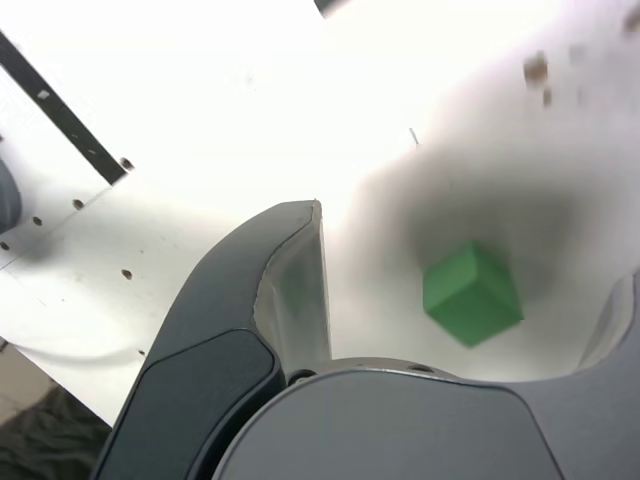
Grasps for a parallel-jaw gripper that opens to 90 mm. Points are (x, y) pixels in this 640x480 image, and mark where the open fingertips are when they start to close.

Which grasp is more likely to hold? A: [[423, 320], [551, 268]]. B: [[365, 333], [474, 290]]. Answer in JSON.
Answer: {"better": "A", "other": "finger_hits_object"}

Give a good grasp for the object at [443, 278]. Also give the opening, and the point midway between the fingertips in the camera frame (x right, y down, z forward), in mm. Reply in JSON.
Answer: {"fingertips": [[417, 313], [541, 258]], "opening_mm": 85, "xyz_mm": [100, 30, 248]}

